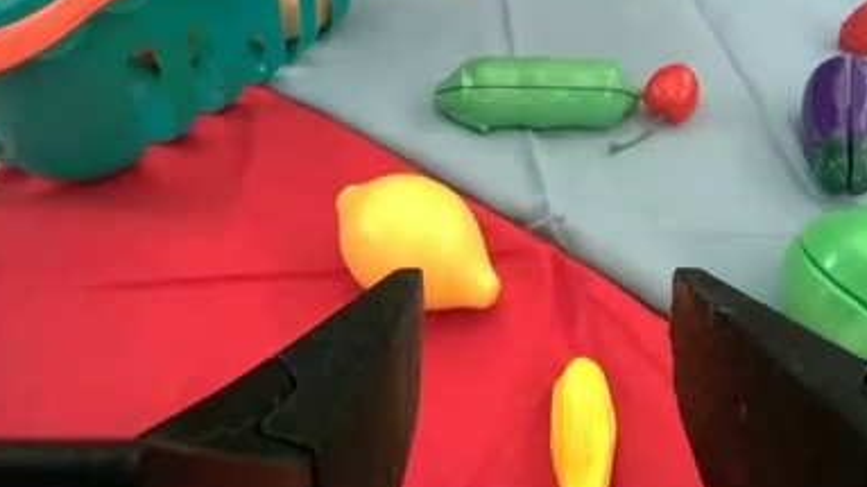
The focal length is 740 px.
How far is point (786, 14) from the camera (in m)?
0.408
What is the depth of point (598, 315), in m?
0.239
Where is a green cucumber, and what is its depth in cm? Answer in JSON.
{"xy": [537, 94], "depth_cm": 31.2}
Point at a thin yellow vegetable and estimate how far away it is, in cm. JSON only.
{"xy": [580, 456], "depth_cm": 19.3}
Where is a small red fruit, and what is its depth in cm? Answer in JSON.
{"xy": [673, 94], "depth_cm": 32.1}
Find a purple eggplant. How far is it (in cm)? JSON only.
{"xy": [847, 121], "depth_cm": 28.9}
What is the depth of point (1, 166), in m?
0.311
